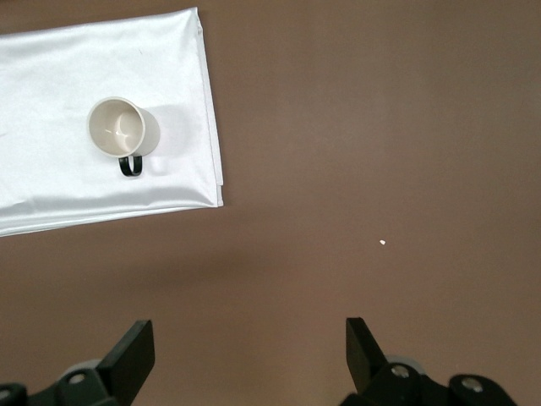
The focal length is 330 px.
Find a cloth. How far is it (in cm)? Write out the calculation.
Position in the image: (59, 182)
Endpoints: (87, 23), (113, 219)
Size in pixels = √((113 - 87)² + (219 - 23)²) = 198 px
True size ≈ 35.4 cm
Depth = focal length · true size / size in pixels = 330 · 35.4 / 198 = 59.0 cm
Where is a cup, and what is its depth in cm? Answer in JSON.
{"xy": [124, 131], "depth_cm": 60.1}
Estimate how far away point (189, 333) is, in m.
0.643
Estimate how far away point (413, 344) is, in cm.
64.1
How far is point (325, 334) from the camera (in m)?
0.640
